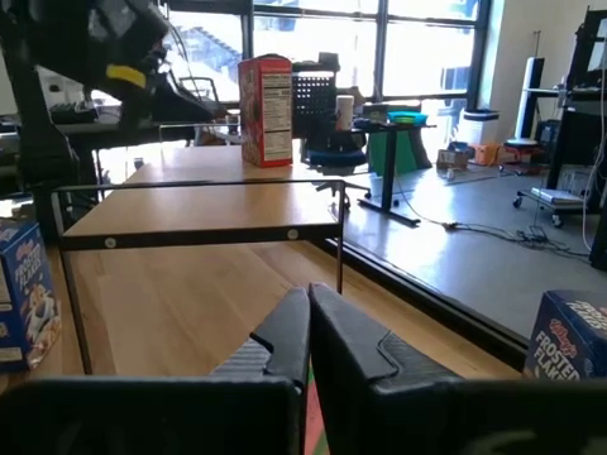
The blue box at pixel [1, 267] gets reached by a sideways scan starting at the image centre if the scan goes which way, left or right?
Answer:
Left.
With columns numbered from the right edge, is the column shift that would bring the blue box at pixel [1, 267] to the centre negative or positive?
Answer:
Negative.
